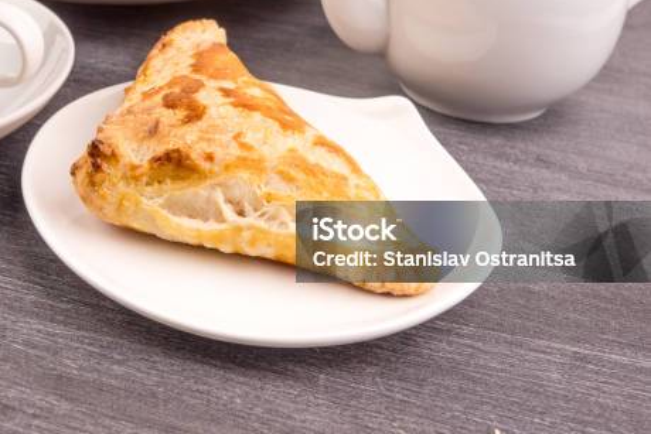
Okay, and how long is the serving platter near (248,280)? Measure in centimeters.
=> 15.5
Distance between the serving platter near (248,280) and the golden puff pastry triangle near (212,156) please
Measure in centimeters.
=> 4.4
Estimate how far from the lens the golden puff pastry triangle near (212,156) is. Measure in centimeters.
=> 52.4
